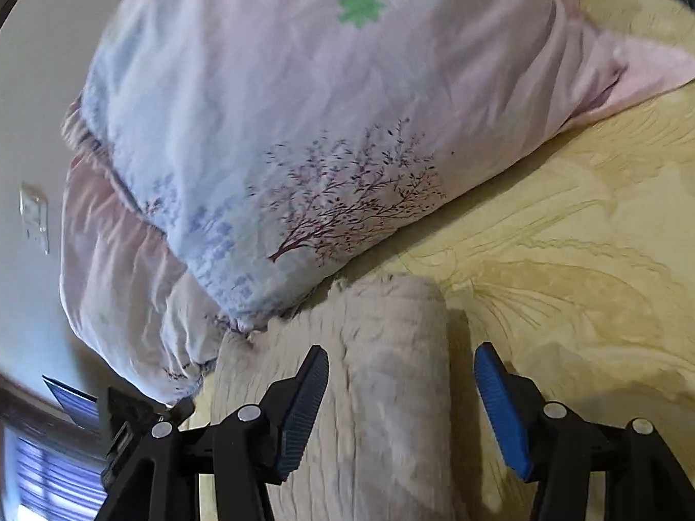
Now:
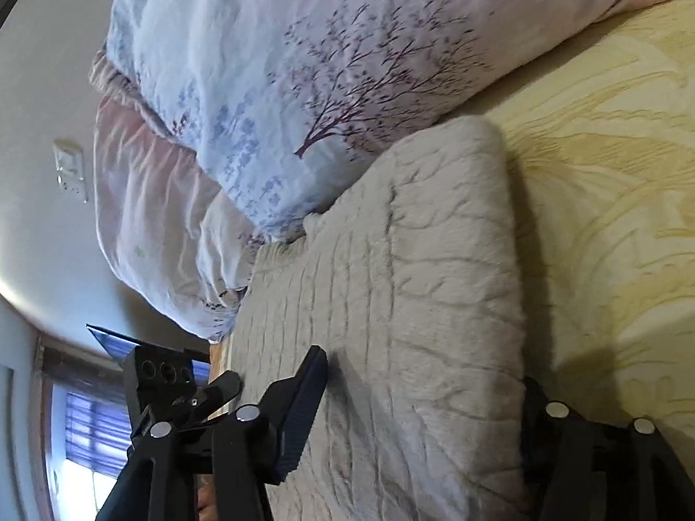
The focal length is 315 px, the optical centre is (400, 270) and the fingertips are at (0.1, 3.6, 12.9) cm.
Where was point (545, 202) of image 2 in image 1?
[489, 320]
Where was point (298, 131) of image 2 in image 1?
[272, 239]
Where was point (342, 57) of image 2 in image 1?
[318, 183]
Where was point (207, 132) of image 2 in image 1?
[183, 224]
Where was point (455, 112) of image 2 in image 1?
[412, 226]
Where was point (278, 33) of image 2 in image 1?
[260, 151]
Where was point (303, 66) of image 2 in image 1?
[282, 186]
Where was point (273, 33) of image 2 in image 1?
[255, 150]
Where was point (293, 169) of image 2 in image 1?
[265, 270]
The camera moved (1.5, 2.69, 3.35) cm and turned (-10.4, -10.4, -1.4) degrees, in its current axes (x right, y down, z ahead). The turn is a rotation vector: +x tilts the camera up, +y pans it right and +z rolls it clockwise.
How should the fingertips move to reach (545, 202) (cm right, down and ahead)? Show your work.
Same point in image 1: (489, 320)
Lens distortion: too large to triangulate
Estimated depth ≈ 11.6 cm
Right of the camera ≈ 5.9 cm
Down from the camera ≈ -2.8 cm
Offset = (right, down, depth) - fingertips = (5.9, -2.8, 11.6) - (0.1, 3.6, 12.9) = (5.8, -6.4, -1.3) cm
Would closing now pinch that exact spot? no
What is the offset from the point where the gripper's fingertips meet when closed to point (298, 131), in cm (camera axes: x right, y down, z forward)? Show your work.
Same point in image 1: (272, 239)
Lens distortion: too large to triangulate
Estimated depth ≈ 17.7 cm
Right of the camera ≈ -6.5 cm
Down from the camera ≈ -8.8 cm
Offset = (right, down, depth) - fingertips = (-6.5, -8.8, 17.7) - (0.1, 3.6, 12.9) = (-6.6, -12.4, 4.8) cm
Would closing now pinch that exact spot? no
